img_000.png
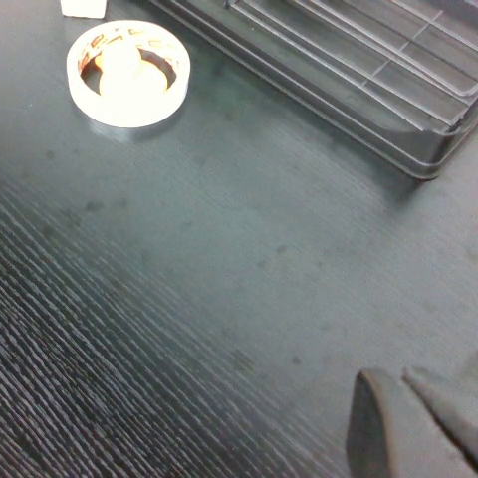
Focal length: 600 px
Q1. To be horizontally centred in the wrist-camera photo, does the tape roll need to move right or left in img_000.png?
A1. right

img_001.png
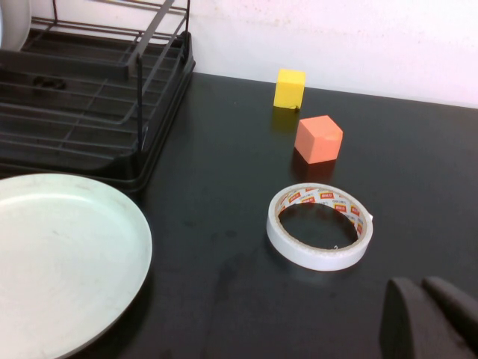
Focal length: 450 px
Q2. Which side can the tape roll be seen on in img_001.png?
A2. right

